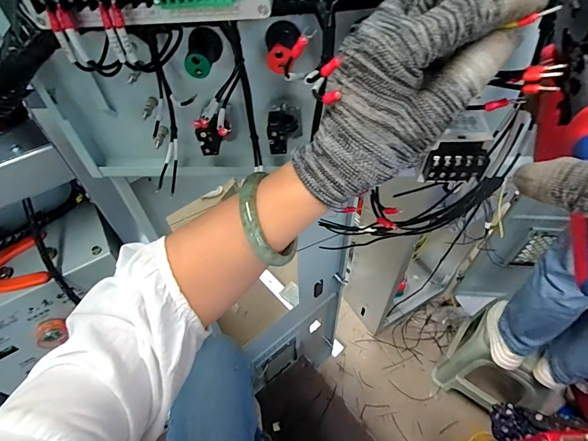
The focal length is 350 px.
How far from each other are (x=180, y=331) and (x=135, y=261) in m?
0.064

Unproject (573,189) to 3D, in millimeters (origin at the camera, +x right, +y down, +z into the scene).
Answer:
(134, -15, 182)

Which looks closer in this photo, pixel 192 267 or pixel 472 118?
pixel 192 267

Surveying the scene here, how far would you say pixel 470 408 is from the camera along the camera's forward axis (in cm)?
154.9

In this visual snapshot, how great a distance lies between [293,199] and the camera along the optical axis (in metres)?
0.247

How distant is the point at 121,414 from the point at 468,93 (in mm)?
291

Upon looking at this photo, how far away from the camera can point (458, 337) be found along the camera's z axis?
164.6 centimetres

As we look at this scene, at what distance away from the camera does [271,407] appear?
3.861 ft

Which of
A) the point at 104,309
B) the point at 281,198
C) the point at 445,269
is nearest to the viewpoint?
the point at 281,198

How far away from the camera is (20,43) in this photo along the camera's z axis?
23.9 cm

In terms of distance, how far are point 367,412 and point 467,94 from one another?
66.13 inches

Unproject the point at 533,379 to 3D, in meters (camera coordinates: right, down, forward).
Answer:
(0.811, 0.542, 1.276)

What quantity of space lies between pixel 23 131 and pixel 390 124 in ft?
1.357

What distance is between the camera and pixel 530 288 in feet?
3.635

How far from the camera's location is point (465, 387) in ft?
5.023

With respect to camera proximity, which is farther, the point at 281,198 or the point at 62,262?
the point at 62,262

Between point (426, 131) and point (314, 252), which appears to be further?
point (314, 252)

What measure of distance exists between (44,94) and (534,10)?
36.0 cm

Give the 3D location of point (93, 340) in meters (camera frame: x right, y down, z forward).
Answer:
(-0.142, 0.085, 0.241)

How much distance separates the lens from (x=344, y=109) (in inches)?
7.90

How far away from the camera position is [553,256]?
104.0 cm

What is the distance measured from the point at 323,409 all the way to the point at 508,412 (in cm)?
57.2

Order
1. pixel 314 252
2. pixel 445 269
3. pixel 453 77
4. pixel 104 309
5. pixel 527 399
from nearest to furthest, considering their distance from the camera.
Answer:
pixel 453 77 < pixel 104 309 < pixel 314 252 < pixel 527 399 < pixel 445 269
